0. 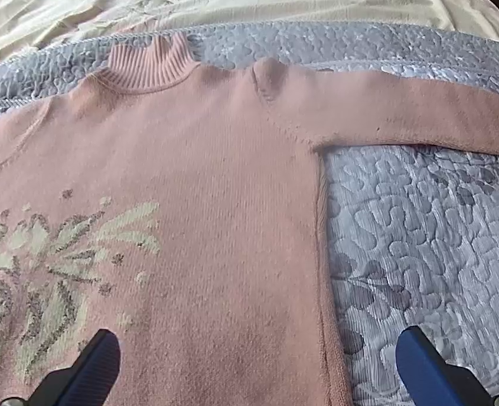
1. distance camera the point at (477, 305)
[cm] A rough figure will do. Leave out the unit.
28
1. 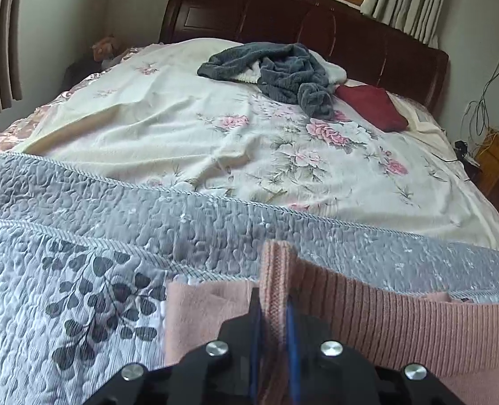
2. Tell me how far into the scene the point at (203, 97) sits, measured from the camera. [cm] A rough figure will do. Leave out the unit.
81
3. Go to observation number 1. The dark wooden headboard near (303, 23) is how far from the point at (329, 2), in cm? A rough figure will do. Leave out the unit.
23
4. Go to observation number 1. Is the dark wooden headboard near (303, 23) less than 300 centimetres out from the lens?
Yes
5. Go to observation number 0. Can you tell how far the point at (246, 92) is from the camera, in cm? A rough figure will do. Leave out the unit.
47
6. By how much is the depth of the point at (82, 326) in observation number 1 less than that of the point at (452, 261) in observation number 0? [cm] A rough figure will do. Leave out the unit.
8
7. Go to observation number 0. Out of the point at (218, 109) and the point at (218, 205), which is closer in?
point at (218, 205)
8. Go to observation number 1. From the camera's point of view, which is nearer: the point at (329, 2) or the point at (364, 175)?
point at (364, 175)
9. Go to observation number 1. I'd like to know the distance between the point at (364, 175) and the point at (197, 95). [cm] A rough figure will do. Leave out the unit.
56
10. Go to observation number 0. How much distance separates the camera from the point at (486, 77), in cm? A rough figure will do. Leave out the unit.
48
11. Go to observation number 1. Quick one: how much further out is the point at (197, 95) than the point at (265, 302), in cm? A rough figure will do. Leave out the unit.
71
